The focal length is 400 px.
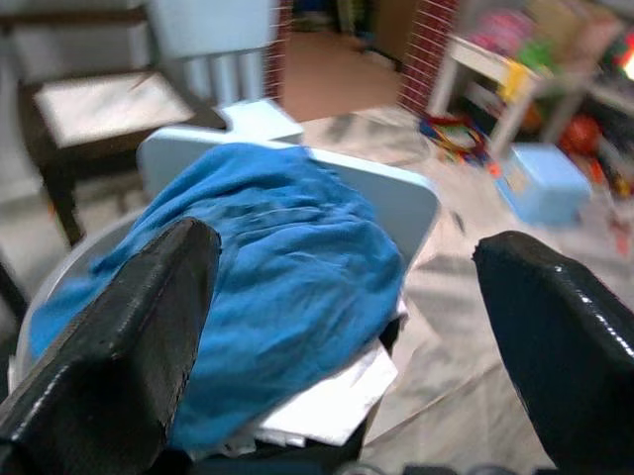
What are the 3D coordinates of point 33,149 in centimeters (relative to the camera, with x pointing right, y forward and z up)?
(-56.5, 80.4, 17.1)

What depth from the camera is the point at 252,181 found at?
1.163 feet

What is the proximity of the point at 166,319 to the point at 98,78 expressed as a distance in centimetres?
118.9

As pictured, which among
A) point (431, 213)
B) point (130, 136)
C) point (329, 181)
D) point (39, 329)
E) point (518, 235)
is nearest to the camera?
point (518, 235)

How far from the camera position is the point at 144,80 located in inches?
42.11

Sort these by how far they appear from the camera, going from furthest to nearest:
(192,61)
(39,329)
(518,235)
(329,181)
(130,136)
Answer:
1. (192,61)
2. (130,136)
3. (329,181)
4. (39,329)
5. (518,235)

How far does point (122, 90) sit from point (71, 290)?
2.817 ft

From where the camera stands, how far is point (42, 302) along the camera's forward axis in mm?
359

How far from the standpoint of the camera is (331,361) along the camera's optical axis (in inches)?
12.15

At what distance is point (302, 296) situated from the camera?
0.309 metres

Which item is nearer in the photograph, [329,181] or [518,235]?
[518,235]

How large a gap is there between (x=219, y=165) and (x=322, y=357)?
207 millimetres

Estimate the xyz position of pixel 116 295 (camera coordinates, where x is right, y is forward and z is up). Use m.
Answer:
(-0.033, 0.066, -0.010)

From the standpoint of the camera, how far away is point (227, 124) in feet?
3.086

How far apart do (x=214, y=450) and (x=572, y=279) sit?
272 mm

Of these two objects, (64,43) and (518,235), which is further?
(64,43)

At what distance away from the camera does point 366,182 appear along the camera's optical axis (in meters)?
0.484

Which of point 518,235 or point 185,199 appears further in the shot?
point 185,199

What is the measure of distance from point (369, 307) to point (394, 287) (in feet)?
0.099

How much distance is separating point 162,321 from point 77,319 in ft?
0.041

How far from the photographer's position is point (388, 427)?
918 millimetres

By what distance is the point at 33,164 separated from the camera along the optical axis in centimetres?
77.9

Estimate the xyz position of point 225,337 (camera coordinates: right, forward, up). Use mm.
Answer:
(-62, 277, -70)
